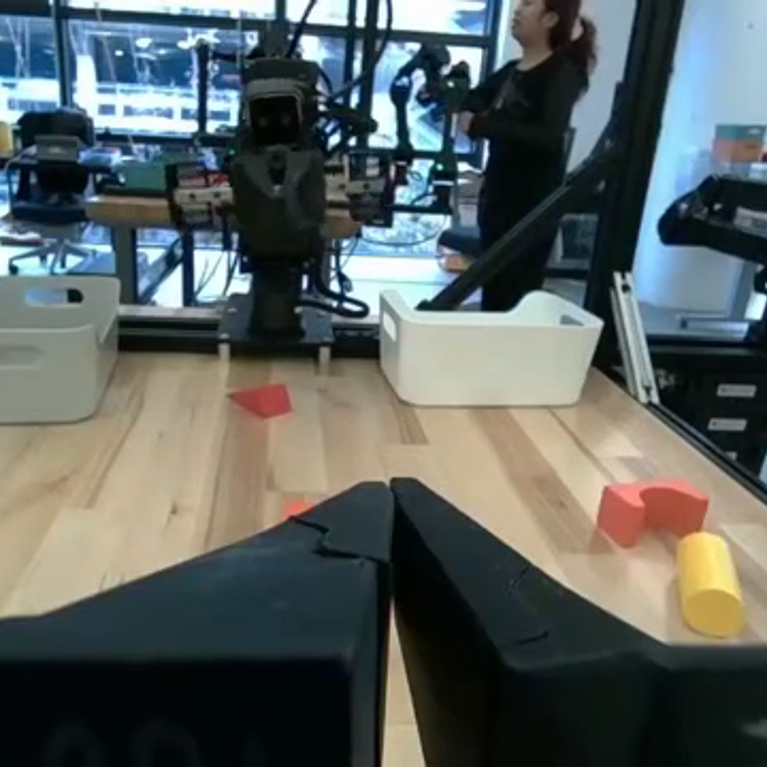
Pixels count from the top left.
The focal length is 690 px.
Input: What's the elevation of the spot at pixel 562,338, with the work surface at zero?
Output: 7.0 centimetres
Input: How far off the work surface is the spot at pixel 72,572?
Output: 0.0 centimetres
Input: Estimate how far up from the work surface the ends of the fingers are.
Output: 18.9 centimetres
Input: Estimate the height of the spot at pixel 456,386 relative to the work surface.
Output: 2.0 centimetres
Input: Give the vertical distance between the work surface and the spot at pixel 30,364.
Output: 5.6 centimetres
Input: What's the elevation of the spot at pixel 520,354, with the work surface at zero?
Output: 5.3 centimetres
